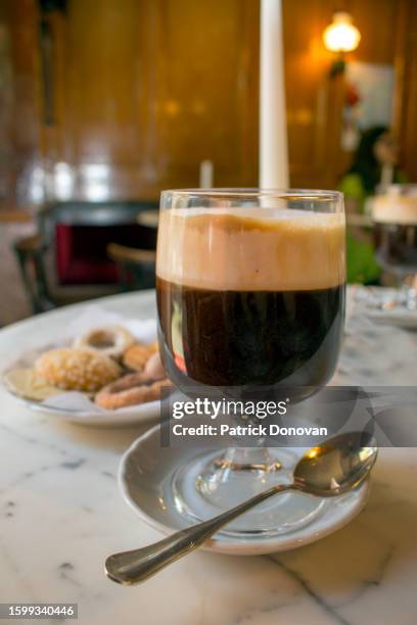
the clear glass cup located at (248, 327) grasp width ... 7.5 centimeters.
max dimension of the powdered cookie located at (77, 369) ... 4.4 centimeters.
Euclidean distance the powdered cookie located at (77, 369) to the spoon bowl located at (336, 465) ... 15.7 centimeters.
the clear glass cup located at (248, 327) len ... 14.4 centimeters.
